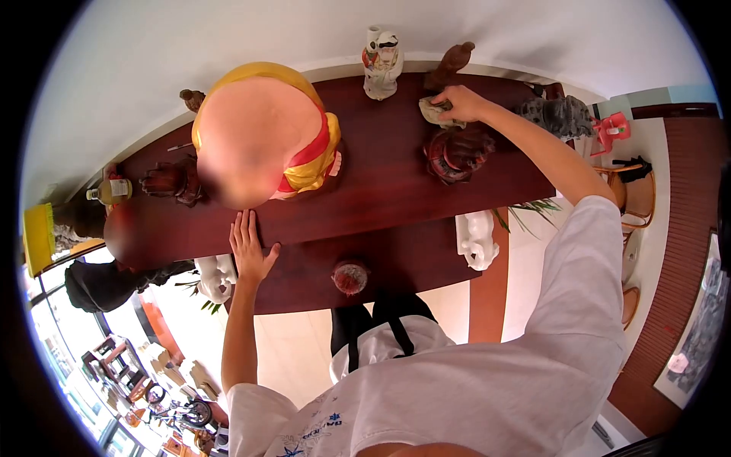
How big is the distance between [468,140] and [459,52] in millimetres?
181

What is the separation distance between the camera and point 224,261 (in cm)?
76.6

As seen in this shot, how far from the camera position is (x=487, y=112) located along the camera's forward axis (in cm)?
36.0

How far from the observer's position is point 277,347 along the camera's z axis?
1607 millimetres

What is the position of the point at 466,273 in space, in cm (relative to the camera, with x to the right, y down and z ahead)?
(34.6, 21.9, 87.2)

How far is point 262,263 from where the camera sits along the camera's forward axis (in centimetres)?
51.2

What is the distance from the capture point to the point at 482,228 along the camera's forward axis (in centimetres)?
69.4

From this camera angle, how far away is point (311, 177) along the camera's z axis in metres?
0.259

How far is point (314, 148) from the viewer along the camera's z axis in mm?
231

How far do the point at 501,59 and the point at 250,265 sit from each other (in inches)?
32.72

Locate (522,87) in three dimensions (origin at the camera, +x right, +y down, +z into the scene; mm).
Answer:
(461, -424, 562)

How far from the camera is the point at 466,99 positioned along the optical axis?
38.5cm

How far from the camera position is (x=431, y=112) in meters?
0.506

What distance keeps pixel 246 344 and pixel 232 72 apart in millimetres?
461

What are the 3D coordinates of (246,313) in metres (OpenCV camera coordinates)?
(-0.287, 0.203, 0.416)
